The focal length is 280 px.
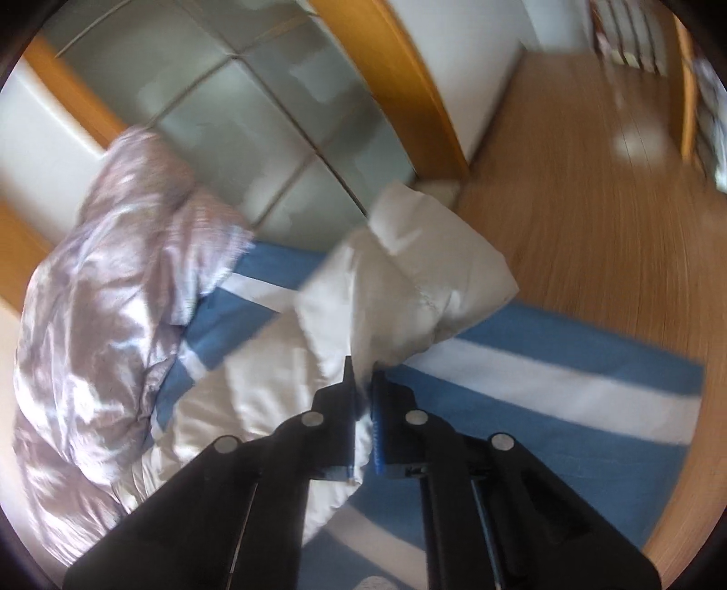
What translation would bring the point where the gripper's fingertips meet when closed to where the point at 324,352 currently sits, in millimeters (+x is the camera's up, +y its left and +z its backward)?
(0, 26, -47)

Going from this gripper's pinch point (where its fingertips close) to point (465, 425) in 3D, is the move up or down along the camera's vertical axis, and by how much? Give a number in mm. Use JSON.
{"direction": "down", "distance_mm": 32}

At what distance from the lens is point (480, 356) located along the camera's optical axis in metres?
0.145

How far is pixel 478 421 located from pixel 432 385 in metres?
0.035

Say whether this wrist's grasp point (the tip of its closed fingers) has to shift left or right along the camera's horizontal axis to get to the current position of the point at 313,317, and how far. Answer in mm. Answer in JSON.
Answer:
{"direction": "left", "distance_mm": 35}

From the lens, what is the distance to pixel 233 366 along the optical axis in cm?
22.0

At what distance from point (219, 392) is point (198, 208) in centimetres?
28.8

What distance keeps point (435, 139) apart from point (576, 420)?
1.319m

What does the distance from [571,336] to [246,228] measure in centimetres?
40.8

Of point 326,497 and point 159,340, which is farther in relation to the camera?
point 159,340

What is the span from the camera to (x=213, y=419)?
0.192m

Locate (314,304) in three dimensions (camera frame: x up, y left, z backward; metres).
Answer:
(-0.006, 0.034, -0.194)

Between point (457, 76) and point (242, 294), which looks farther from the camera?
point (457, 76)

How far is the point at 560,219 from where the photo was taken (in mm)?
905

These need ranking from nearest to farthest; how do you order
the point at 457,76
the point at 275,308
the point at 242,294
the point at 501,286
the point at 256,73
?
1. the point at 501,286
2. the point at 275,308
3. the point at 242,294
4. the point at 256,73
5. the point at 457,76

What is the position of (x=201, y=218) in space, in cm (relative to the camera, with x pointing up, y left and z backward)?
(11.4, 23.7, -35.2)

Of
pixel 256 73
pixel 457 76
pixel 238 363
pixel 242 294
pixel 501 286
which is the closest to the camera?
pixel 501 286

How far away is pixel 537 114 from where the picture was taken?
48.79 inches

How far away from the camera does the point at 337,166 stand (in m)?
1.063

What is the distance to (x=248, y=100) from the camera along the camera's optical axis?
706mm

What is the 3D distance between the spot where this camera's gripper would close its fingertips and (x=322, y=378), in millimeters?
51

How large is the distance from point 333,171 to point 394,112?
0.425 meters

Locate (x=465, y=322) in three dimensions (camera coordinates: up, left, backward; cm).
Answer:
(-1.4, -5.3, -13.7)

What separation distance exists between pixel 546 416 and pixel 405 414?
8.6 cm

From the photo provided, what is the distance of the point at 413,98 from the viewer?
95.4 cm

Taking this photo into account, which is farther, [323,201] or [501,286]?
[323,201]

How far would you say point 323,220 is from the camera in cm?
110.2
